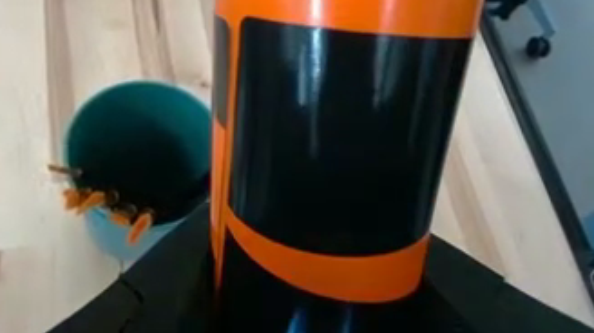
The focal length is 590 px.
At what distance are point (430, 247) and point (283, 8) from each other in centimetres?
4.4

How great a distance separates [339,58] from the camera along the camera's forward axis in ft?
0.213

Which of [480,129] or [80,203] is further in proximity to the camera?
[480,129]

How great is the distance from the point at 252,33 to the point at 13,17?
1.458 feet

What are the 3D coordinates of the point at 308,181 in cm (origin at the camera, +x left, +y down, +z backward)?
(-0.1, 0.2, -7.0)

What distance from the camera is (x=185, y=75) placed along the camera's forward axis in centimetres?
46.7

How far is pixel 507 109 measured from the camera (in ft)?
1.819

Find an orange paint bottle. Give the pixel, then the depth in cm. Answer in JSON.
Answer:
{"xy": [339, 142], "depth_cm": 6.8}

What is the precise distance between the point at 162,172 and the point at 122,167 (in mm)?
27

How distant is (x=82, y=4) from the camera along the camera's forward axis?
0.463m

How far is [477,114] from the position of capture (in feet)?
1.772

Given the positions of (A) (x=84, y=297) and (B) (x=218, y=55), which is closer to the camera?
(B) (x=218, y=55)

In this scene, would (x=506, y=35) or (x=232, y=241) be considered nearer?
(x=232, y=241)

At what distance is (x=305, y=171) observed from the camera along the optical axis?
0.070 m

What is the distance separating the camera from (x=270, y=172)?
71 millimetres

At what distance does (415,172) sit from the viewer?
73mm

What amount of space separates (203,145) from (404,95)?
0.283m

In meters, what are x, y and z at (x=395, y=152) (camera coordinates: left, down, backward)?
(-0.011, -0.002, -0.070)
